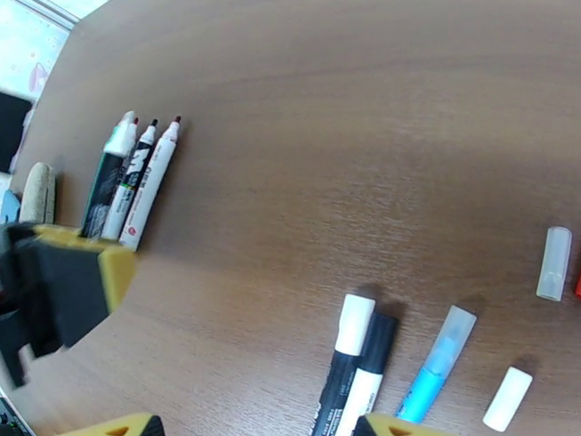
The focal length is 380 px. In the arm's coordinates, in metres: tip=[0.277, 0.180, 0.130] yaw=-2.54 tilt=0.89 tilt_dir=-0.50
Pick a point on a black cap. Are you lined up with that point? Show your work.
Black cap: at (382, 326)
Going straight down, the gripper lands at: (375, 383)
Gap right in the image ≈ 0.004 m
Gap up in the image ≈ 0.031 m
Image right, in the arm's axes = (cos(yaw), sin(yaw)) = (cos(-2.54), sin(-2.54)) = (-0.824, -0.566)
Image up, in the arm's axes = (-sin(yaw), cos(yaw)) = (0.566, -0.824)
Move = gap right × image right + gap up × image up = 0.004 × (-0.824, -0.566) + 0.031 × (0.566, -0.824) = (0.014, -0.028) m
Goal = tip + move = (0.277, 0.180) + (0.014, -0.028) = (0.291, 0.152) m
Distance to move = √(0.014² + (-0.028)²) = 0.031 m
Lined up (within 0.02 m)? 0.031 ≥ 0.02, so no
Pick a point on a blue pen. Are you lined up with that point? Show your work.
Blue pen: at (458, 324)
Going straight down, the gripper lands at: (375, 383)
Gap right in the image ≈ 0.045 m
Gap up in the image ≈ 0.027 m
Image right, in the arm's axes = (cos(yaw), sin(yaw)) = (cos(-2.54), sin(-2.54)) = (-0.824, -0.566)
Image up, in the arm's axes = (-sin(yaw), cos(yaw)) = (0.566, -0.824)
Move = gap right × image right + gap up × image up = 0.045 × (-0.824, -0.566) + 0.027 × (0.566, -0.824) = (-0.022, -0.048) m
Goal = tip + move = (0.277, 0.180) + (-0.022, -0.048) = (0.255, 0.132) m
Distance to move = √((-0.022)² + (-0.048)²) = 0.053 m
Lined up (within 0.02 m)? 0.053 ≥ 0.02, so no
